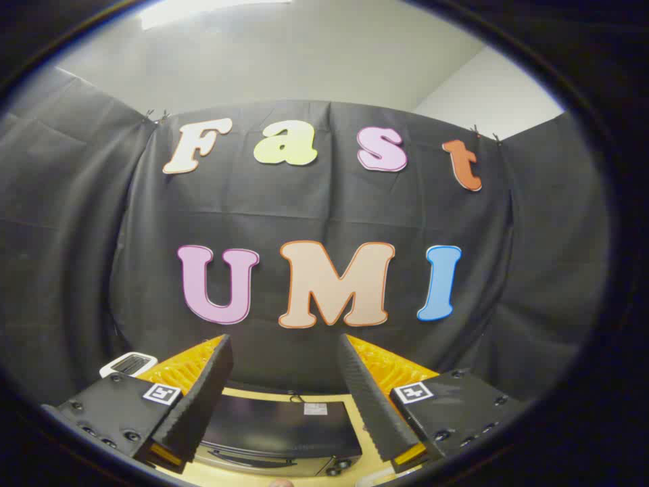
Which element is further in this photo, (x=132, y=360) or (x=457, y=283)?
(x=457, y=283)

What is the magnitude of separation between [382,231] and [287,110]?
66.9 cm

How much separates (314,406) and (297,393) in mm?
351

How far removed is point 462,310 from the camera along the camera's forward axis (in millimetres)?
722

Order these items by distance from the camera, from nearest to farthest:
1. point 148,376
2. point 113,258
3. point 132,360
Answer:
point 148,376
point 132,360
point 113,258

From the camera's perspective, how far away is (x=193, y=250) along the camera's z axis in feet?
2.159

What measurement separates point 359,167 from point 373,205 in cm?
16.5

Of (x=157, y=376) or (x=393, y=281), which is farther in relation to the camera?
(x=393, y=281)

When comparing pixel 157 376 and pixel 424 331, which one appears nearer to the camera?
pixel 157 376

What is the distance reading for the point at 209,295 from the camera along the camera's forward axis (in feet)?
2.135

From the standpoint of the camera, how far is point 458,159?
0.788 metres

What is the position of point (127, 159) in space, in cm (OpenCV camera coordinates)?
(-82.3, -44.0, 60.0)

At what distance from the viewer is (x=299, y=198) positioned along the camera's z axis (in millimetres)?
708

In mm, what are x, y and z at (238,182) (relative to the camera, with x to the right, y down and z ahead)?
(-287, -243, 697)

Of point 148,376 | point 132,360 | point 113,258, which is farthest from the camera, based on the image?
point 113,258

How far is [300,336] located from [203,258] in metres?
0.440

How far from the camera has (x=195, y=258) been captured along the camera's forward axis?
65.6 cm

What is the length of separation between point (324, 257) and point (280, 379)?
1.733 feet

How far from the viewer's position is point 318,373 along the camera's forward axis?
65.5cm

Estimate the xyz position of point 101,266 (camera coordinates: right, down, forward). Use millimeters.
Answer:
(-859, 94, 527)

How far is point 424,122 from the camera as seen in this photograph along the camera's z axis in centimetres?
79.5

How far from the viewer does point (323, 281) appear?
2.231 ft

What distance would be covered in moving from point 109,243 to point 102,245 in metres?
0.041
